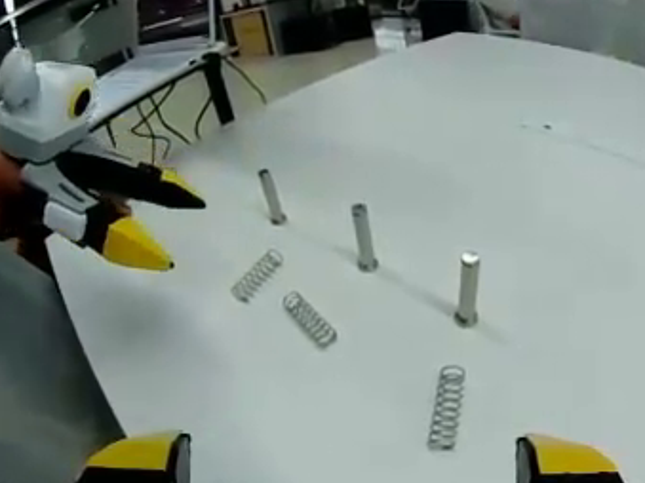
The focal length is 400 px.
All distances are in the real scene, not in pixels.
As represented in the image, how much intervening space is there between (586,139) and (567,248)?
243 millimetres

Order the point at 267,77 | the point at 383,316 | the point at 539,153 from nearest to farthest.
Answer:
the point at 383,316 < the point at 539,153 < the point at 267,77

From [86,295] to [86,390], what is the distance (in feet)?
0.348

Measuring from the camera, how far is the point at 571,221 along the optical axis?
32.3 cm

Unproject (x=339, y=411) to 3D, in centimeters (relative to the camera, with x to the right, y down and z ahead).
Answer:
(1.0, 10.4, 23.2)

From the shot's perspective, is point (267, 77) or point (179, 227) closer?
point (179, 227)

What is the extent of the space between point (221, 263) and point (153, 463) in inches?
11.83

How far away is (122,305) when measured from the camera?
357 millimetres

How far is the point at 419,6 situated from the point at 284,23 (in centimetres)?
167.4

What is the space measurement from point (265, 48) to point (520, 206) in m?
5.152

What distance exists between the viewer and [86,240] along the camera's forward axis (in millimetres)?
229

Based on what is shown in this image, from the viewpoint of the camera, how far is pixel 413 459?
0.646ft

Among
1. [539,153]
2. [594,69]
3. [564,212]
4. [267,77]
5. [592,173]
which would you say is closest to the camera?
[564,212]

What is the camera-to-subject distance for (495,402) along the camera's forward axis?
0.212 metres

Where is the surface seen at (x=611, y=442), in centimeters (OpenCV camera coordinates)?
(16.7, 11.5, 16.8)

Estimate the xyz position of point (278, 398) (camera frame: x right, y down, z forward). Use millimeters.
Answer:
(-29, 102, 248)

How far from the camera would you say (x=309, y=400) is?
0.243 meters

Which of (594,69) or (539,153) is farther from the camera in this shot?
(594,69)

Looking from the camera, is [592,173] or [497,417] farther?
[592,173]

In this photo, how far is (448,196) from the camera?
1.271 feet

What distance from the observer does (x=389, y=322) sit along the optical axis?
280 mm

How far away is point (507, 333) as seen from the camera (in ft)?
0.817

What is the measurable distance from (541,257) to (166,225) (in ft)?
1.313
